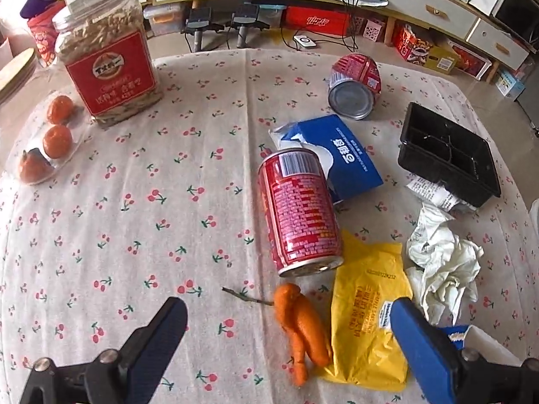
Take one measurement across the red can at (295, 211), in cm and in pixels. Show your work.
True span: about 4.7 cm
Endpoints: (265, 218), (331, 204)
Span in pixels = sqrt((331 - 265)^2 + (218 - 204)^2) = 67 px
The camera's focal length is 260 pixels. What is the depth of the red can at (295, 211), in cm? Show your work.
Depth = focal length * true span / span in pixels = 260 * 4.7 / 67 = 18.2 cm
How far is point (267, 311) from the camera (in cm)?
18.9
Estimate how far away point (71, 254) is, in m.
0.18
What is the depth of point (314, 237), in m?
0.17
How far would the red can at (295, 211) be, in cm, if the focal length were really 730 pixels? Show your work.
Depth = focal length * true span / span in pixels = 730 * 4.7 / 67 = 51.2 cm
